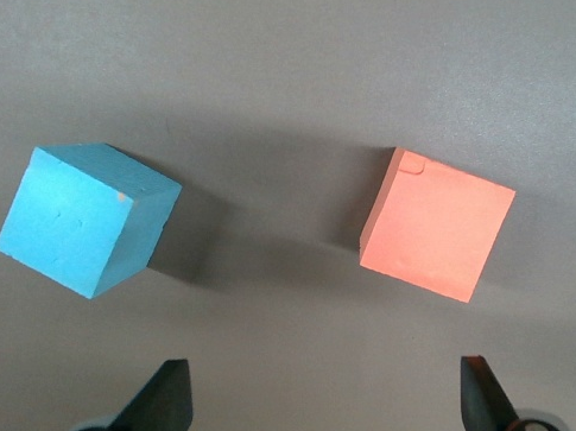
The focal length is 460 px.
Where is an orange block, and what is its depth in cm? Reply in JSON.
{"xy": [437, 216], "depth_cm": 22.6}
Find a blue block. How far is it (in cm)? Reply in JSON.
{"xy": [90, 210], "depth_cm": 23.5}
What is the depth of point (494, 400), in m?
0.119
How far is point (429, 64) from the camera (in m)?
0.273
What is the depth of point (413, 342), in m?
0.298
